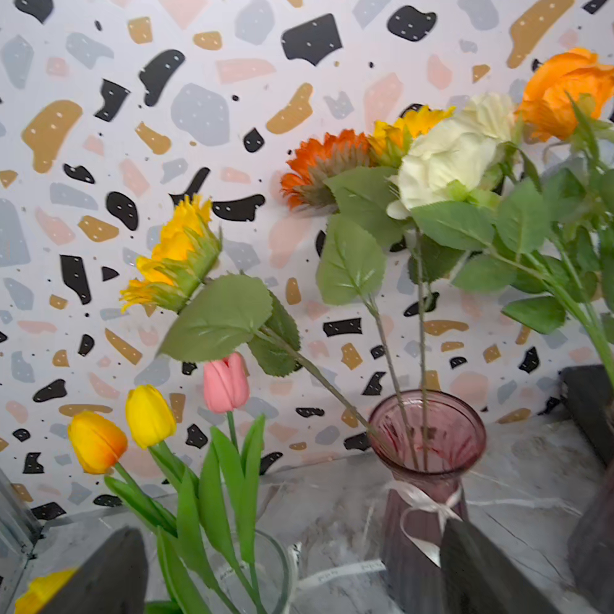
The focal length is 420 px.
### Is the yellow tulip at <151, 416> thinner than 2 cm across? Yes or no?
no

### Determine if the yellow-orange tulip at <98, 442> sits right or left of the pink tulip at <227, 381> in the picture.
left

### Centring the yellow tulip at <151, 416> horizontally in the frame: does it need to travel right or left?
right

